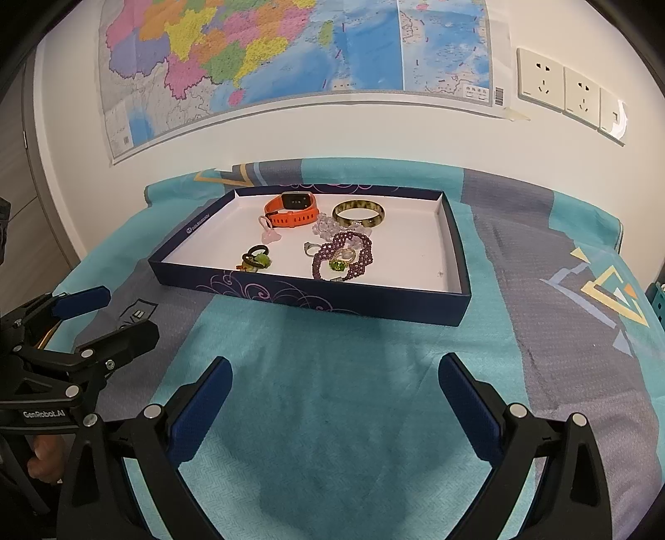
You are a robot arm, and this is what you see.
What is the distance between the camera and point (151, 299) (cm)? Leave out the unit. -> 21.8
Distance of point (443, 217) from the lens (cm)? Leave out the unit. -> 26.3
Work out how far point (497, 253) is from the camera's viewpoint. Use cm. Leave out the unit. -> 22.7
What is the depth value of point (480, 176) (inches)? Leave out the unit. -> 12.3
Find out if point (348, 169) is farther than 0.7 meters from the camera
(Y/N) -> N
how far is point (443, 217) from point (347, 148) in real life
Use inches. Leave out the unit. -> 7.8
